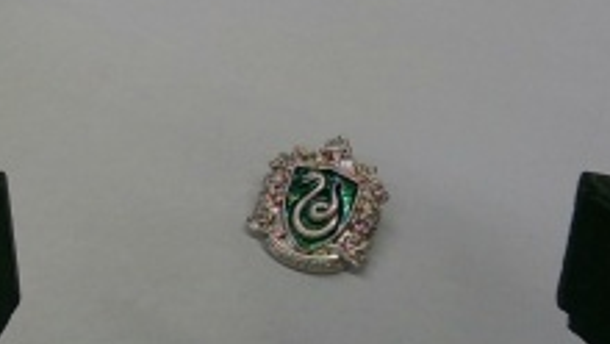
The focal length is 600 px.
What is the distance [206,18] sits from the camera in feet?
0.747

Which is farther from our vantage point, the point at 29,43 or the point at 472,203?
the point at 29,43

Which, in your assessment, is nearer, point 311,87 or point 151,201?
point 151,201

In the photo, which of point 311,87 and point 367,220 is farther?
point 311,87

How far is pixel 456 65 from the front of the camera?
0.224m

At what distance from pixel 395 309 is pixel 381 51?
4.19 inches

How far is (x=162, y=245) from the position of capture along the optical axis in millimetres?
157

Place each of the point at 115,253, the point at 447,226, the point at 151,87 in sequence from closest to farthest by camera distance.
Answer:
the point at 115,253 < the point at 447,226 < the point at 151,87

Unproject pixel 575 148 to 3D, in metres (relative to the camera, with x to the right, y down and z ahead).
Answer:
(0.085, -0.008, 0.202)

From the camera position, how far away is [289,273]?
157mm

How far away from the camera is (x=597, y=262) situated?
0.089 meters

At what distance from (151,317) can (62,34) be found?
4.77 inches

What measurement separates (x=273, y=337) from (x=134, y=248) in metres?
0.043

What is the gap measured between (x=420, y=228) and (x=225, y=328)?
6.1 cm

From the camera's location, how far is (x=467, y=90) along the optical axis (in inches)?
8.48

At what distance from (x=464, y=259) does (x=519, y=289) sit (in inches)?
0.59

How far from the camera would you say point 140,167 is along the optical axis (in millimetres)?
174

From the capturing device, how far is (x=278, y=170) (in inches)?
6.61

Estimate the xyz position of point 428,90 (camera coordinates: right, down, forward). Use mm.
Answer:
(42, -28, 213)

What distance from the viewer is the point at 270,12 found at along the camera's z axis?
235 millimetres

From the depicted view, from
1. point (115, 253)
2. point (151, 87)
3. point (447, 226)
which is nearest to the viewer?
point (115, 253)

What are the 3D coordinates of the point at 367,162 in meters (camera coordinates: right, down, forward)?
(0.018, -0.003, 0.187)

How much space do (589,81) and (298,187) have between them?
125 mm
